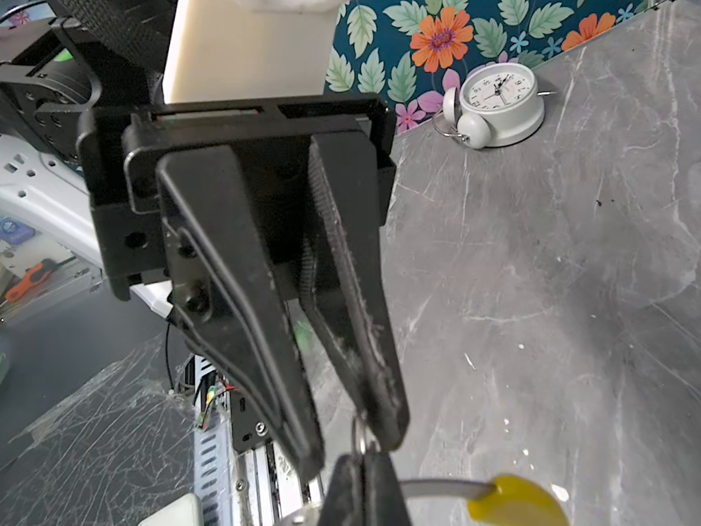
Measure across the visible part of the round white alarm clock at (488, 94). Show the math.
Real size ≈ 11.8 cm
Endpoints: (480, 67), (505, 145)
Apparent size = √((505 − 480)² + (145 − 67)²) = 82 px
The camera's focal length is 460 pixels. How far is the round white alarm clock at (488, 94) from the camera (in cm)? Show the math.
Distance = focal length × real size ÷ apparent size = 460 × 11.8 ÷ 82 = 66.2 cm
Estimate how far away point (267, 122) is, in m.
0.144
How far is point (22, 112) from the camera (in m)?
0.237
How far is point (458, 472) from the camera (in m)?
0.398
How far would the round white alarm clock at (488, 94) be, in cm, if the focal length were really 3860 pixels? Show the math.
Distance = focal length × real size ÷ apparent size = 3860 × 11.8 ÷ 82 = 555.5 cm
